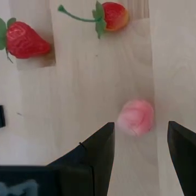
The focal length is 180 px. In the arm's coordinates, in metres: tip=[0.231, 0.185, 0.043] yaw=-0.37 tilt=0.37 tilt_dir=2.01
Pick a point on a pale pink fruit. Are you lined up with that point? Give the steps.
Pale pink fruit: at (135, 117)
Where the gripper would land: (148, 117)
Error right in the image ≈ -0.010 m
Error up in the image ≈ 0.000 m
Image right, in the arm's axes = (cos(yaw), sin(yaw)) = (cos(-0.37), sin(-0.37)) = (0.932, -0.362)
Image up, in the arm's axes = (-sin(yaw), cos(yaw)) = (0.362, 0.932)
Move = error right * image right + error up * image up = -0.010 * (0.932, -0.362) + 0.000 * (0.362, 0.932) = (-0.009, 0.004) m
Goal = tip + move = (0.231, 0.185) + (-0.009, 0.004) = (0.222, 0.189) m
Distance to move = sqrt((-0.009)^2 + 0.004^2) = 0.010 m
Lined up (within 0.02 m)? 0.010 < 0.02, so yes
